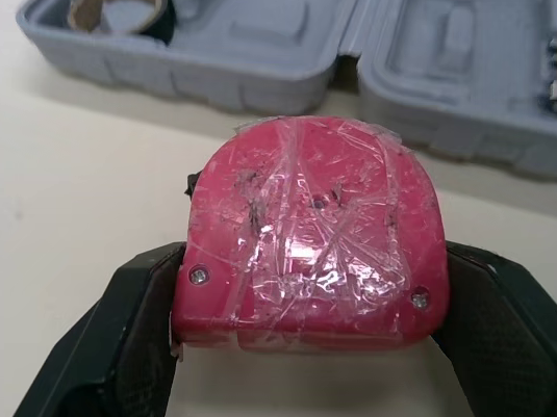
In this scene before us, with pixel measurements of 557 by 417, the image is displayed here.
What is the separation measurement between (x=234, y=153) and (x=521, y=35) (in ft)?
0.422

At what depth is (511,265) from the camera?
0.077 m

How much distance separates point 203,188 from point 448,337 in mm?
63

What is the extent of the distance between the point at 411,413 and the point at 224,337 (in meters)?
0.047

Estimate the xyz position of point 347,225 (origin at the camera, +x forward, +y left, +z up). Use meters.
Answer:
(0.085, -0.014, -0.003)

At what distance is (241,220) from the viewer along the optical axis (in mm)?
86

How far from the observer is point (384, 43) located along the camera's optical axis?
0.438 ft

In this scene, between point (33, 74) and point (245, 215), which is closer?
point (245, 215)

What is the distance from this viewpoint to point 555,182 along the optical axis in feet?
0.418

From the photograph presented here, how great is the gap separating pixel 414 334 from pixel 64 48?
145 millimetres

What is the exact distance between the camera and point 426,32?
0.503 ft

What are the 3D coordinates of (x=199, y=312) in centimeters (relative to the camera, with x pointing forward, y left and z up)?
(7.9, 1.5, -2.0)

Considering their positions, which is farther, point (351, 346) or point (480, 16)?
point (480, 16)

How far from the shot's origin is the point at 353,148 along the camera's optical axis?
0.097 metres

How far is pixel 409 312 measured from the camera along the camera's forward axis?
0.255 ft

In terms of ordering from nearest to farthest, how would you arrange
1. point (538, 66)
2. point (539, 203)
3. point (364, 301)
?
point (364, 301)
point (539, 203)
point (538, 66)

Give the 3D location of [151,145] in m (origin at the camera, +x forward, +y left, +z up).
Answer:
(0.137, 0.043, 0.021)

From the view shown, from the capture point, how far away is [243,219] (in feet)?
0.284

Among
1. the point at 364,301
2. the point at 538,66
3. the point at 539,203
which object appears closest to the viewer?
the point at 364,301

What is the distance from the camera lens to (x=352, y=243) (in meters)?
0.082

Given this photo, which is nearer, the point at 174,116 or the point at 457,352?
the point at 457,352

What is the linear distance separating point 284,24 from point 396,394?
0.447 feet

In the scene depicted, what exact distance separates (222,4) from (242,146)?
3.94 inches
